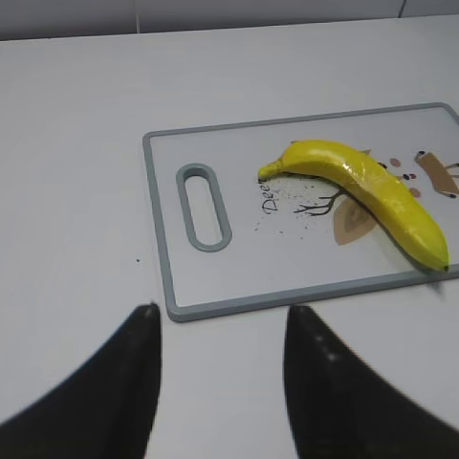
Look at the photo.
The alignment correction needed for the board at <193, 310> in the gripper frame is 2.0cm left and 12.5cm down.
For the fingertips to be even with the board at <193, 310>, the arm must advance 21.7cm.
